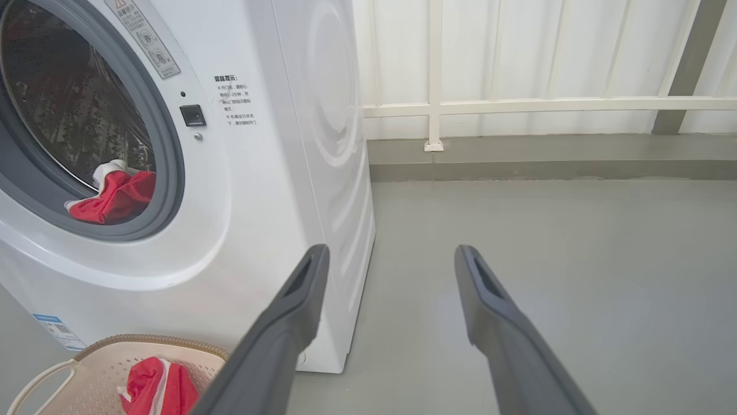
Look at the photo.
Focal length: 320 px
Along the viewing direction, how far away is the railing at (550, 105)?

37.6 inches.

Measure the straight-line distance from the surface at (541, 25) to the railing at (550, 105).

9.2 inches.

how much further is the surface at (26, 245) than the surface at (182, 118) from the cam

5.4 inches.

